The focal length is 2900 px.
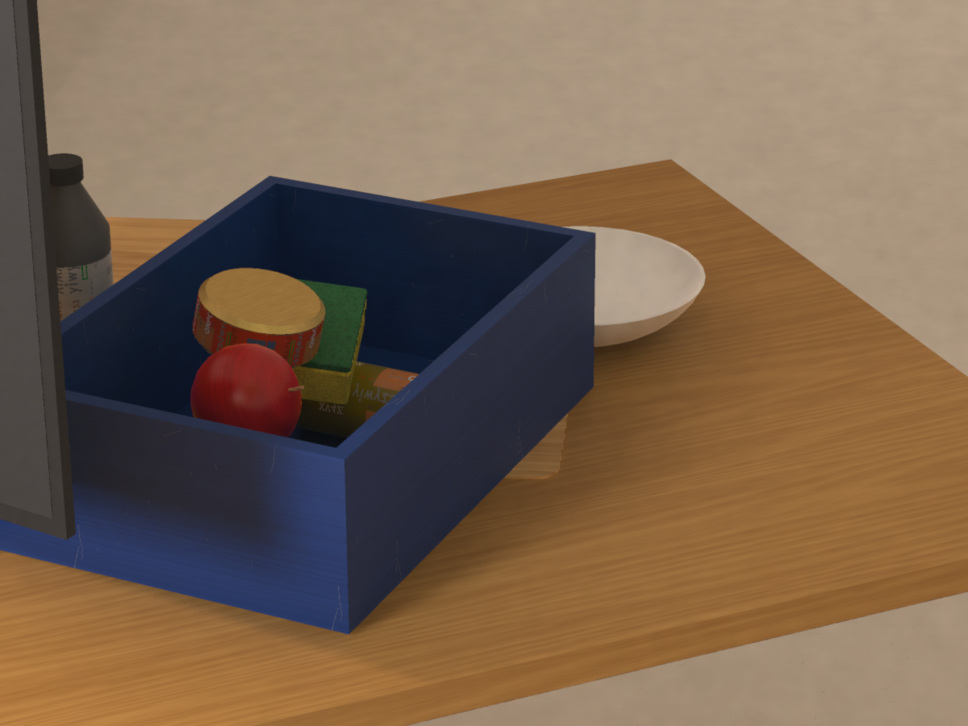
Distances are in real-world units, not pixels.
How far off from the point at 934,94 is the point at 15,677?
330.2cm

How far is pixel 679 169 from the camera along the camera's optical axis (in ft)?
8.082

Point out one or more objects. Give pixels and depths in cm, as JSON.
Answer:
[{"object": "can", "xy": [259, 314], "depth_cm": 189.7}]

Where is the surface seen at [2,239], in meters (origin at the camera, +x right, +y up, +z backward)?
(-0.259, 0.067, -1.559)

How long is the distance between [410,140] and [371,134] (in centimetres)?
6.9

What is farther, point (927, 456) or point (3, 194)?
point (927, 456)

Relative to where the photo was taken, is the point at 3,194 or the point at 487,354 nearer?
the point at 3,194

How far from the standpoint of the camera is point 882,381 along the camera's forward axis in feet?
6.855

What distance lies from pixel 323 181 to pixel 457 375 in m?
2.642

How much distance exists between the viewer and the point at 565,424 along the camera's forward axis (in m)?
2.024

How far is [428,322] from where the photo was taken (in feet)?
6.900

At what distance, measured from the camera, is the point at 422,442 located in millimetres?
1816

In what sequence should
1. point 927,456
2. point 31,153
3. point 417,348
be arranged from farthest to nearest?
point 417,348, point 927,456, point 31,153

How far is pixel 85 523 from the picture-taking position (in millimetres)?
1824

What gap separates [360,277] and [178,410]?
0.572ft

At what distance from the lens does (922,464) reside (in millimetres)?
1972

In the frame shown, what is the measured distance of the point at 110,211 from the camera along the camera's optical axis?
435.6 centimetres

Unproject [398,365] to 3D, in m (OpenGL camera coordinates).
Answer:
(-0.062, -0.001, -2.106)
